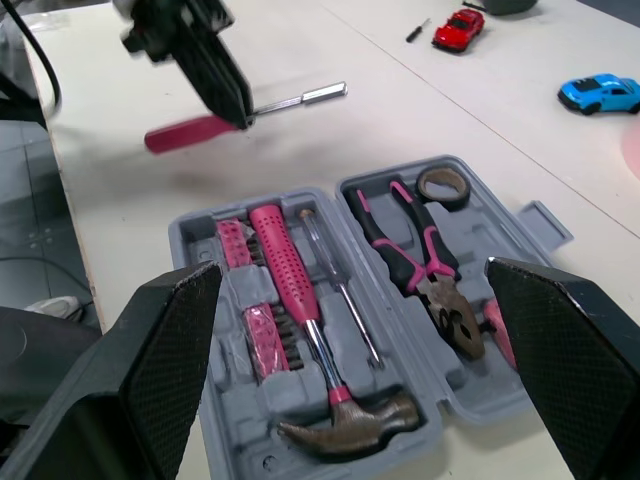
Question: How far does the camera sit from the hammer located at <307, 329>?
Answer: 23.7 cm

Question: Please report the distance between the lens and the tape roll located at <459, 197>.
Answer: 30.7 cm

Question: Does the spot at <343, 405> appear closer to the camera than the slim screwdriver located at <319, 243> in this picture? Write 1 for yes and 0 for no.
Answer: 1

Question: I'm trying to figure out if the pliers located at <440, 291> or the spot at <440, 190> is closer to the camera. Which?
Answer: The pliers located at <440, 291>

